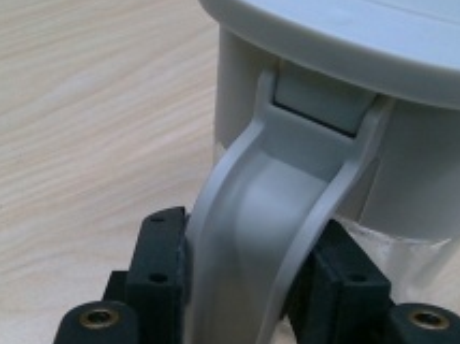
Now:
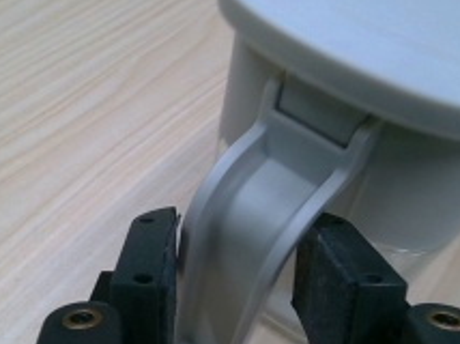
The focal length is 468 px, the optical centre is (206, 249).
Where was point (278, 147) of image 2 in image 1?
moved
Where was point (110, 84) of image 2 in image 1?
hidden
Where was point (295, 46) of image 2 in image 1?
moved
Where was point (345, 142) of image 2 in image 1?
moved
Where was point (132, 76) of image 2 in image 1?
hidden
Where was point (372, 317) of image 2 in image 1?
on the gripper
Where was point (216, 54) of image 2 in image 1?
out of view
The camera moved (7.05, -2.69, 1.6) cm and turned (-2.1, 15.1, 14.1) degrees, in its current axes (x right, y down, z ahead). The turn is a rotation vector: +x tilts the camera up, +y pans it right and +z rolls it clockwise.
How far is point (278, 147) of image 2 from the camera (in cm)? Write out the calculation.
In image 1: it moved, so can't triangulate
Depth ≈ 9.6 cm
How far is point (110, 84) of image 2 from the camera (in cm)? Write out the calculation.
In image 1: hidden, so can't triangulate
Depth ≈ 24.6 cm
